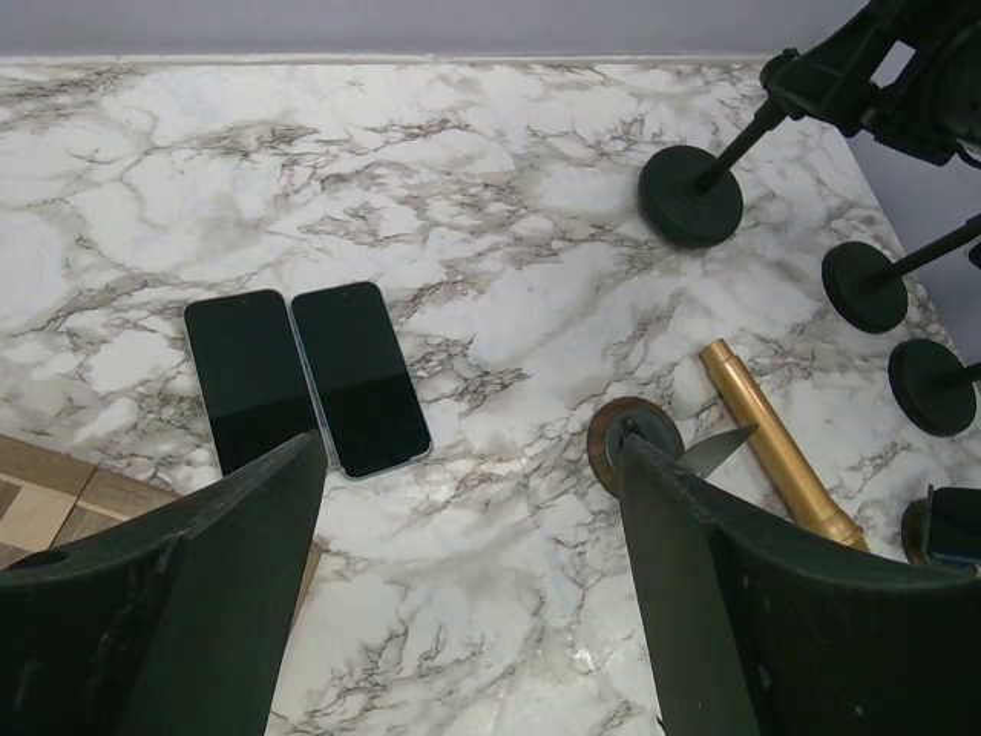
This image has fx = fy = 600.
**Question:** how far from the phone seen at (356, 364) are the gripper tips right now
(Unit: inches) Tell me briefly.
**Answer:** Close to 12.5in.

